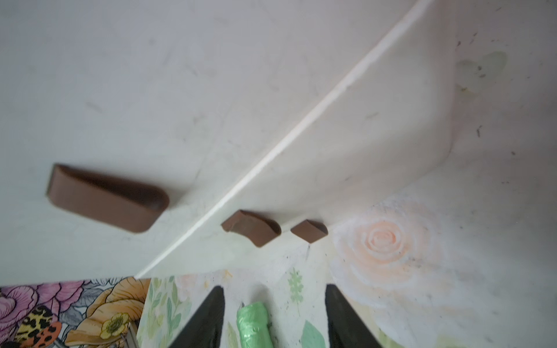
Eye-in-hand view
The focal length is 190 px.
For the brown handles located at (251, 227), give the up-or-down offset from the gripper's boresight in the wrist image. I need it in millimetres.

10 mm up

